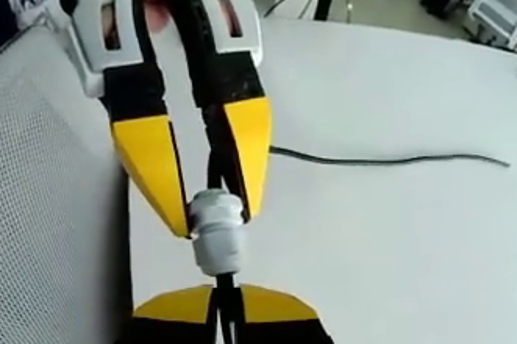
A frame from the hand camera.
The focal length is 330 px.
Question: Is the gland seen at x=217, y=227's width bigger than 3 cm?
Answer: No

